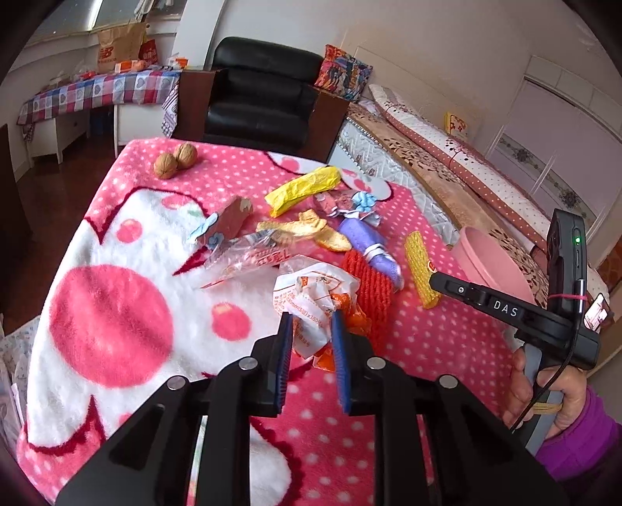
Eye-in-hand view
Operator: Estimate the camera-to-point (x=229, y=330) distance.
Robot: 162 mm, roughly.
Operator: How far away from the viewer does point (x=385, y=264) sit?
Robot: Approximately 231 mm.
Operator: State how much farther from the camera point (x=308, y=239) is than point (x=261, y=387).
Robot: Estimated 184 mm.
